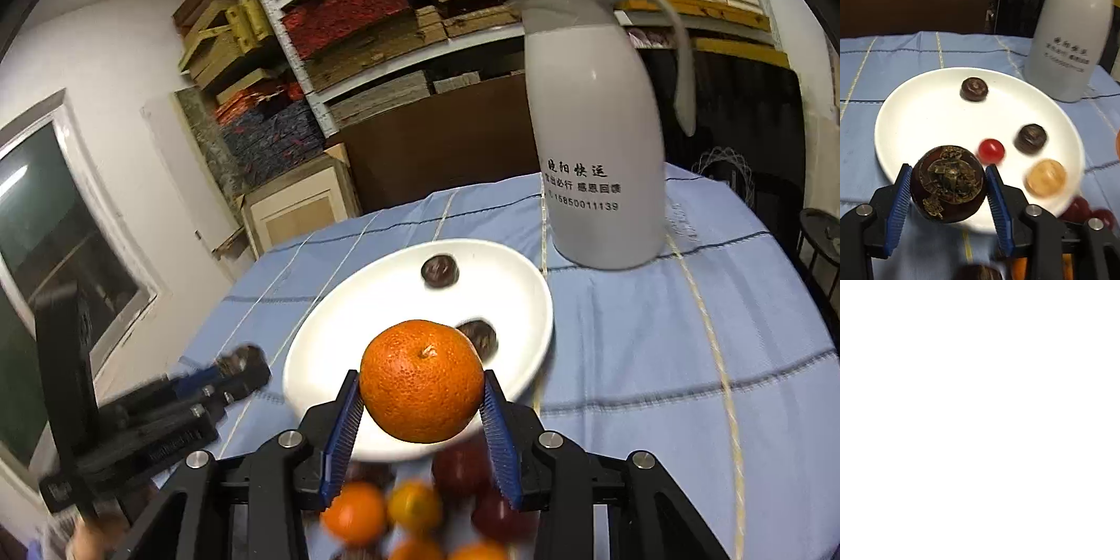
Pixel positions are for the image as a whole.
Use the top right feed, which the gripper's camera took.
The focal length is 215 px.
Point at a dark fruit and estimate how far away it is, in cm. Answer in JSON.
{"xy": [948, 187], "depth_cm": 9.9}
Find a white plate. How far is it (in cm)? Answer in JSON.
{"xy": [916, 131], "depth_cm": 26.8}
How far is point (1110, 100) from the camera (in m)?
0.381
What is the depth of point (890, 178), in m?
0.183
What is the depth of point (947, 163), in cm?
10.8
